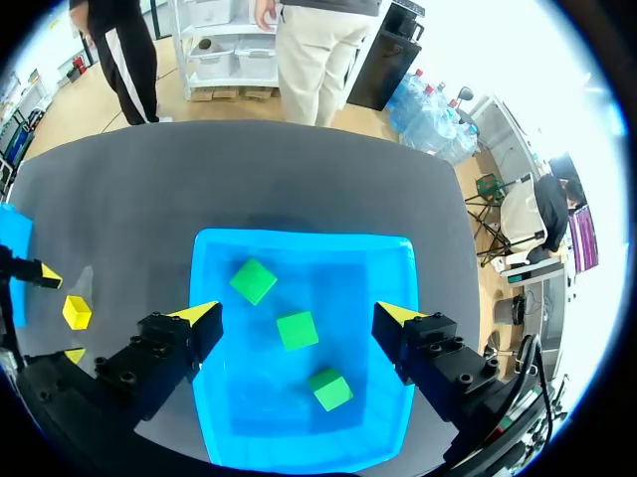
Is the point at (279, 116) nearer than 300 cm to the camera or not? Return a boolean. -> true
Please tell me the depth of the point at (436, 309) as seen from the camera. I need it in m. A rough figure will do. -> 0.22 m
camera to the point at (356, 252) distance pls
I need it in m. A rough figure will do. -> 0.20 m
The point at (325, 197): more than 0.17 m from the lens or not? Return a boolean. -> true
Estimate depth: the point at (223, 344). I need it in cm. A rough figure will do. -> 17 cm
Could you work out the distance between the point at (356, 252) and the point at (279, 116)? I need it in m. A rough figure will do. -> 1.23 m
